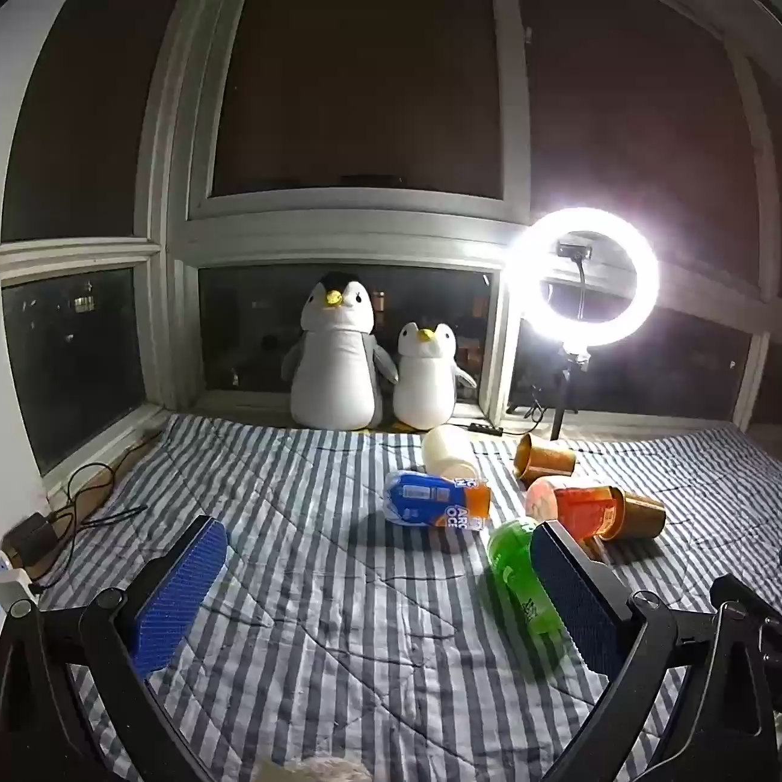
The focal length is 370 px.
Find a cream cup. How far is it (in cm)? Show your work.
Pixel: (448, 452)
Opposite edges: (421, 452), (473, 452)
Size in pixels = 473 - 421 = 52 px
Actual size: about 7.5 cm
Depth = focal length * actual size / size in pixels = 370 * 7.5 / 52 = 53.4 cm
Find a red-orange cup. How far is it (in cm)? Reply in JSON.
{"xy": [579, 509], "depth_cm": 37.7}
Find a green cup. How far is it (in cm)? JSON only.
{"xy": [522, 572], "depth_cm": 31.7}
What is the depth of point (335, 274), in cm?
64.8
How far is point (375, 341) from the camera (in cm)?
70.1
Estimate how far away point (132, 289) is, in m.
0.643
